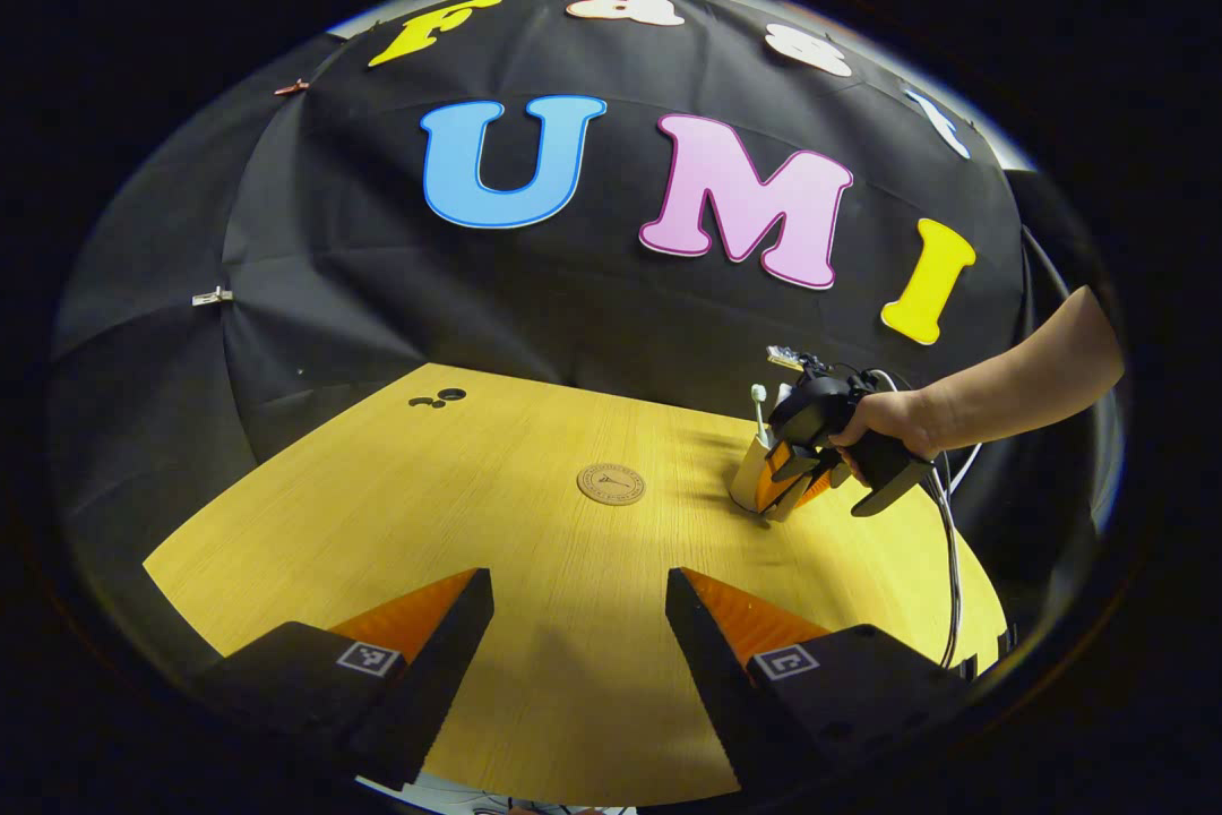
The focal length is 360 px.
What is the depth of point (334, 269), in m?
0.54
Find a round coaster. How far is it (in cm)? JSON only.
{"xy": [612, 482], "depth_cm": 46.7}
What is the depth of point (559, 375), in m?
0.72
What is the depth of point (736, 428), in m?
0.68
